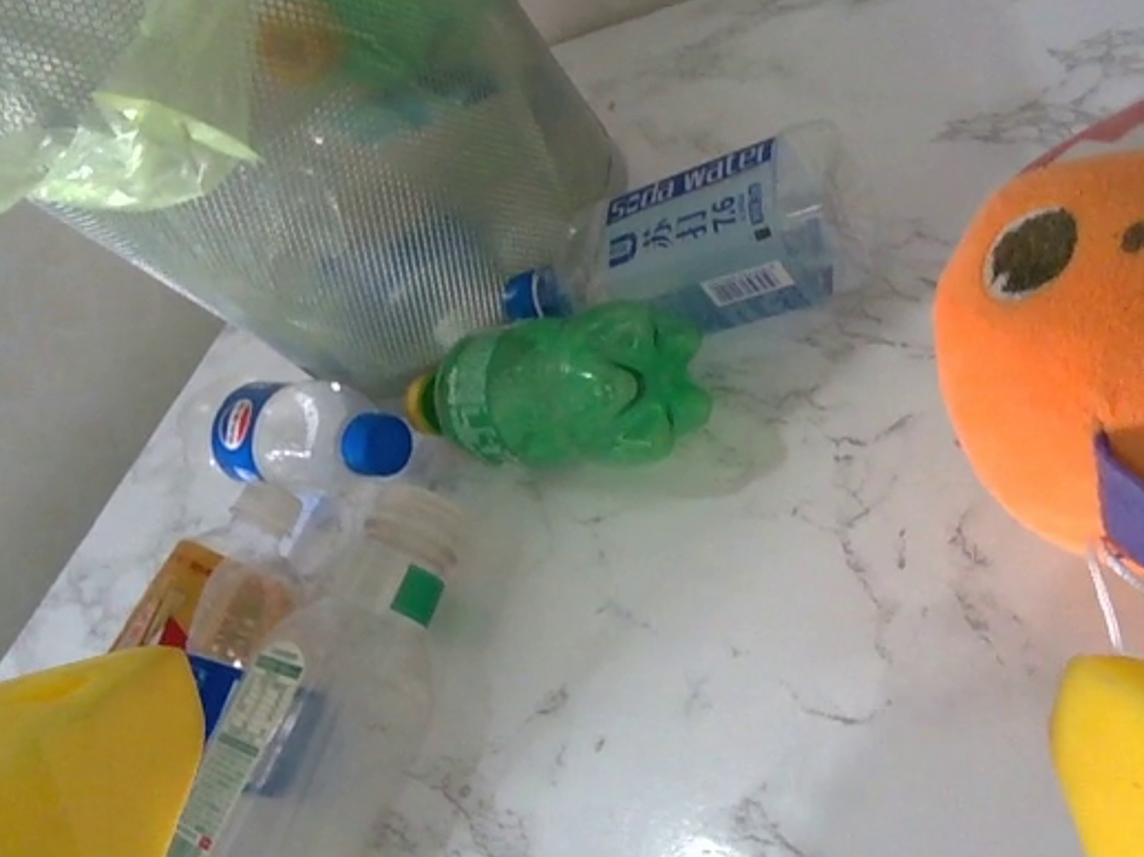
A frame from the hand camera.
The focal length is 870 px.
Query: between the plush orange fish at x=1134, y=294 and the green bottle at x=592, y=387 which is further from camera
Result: The green bottle.
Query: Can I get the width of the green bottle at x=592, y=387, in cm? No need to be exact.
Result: Around 5 cm.
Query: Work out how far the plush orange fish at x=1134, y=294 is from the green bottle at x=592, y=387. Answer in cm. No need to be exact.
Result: Around 18 cm.
